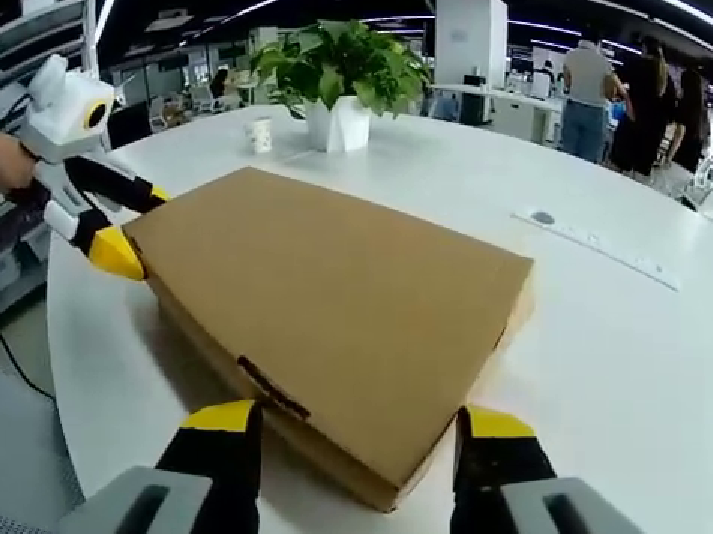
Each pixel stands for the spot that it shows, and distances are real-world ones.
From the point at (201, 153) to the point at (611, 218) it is 960 mm.
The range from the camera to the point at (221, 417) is 90 mm.
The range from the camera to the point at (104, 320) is 254 mm.
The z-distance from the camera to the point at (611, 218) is 428 mm.
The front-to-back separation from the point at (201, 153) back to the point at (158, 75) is 3878 mm.
